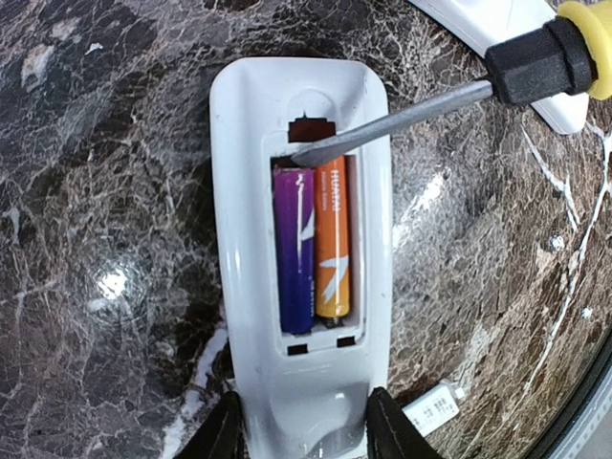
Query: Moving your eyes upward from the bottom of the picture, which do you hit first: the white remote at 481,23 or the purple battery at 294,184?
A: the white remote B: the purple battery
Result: B
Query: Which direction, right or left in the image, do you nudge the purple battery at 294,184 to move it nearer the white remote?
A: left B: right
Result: B
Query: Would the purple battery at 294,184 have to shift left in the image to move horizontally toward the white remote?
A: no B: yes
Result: A
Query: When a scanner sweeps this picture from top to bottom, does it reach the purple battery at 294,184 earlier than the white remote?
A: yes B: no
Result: B
